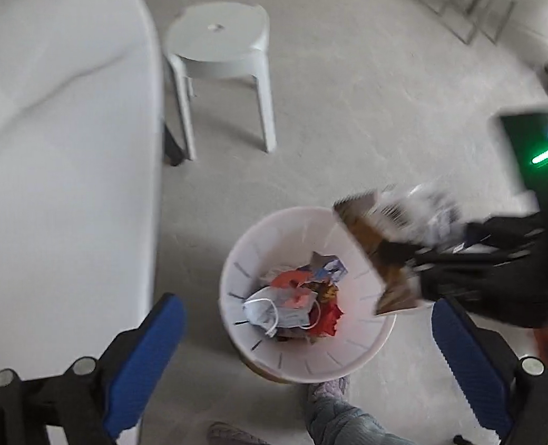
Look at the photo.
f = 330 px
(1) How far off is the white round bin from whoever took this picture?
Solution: 52.1 cm
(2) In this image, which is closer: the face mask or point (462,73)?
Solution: The face mask
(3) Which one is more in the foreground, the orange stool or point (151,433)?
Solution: I don't see the orange stool anywhere in the frame.
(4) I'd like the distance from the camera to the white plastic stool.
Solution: 72.3 cm
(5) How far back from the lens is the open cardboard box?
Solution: I can't tell, because I don't see any open cardboard box.
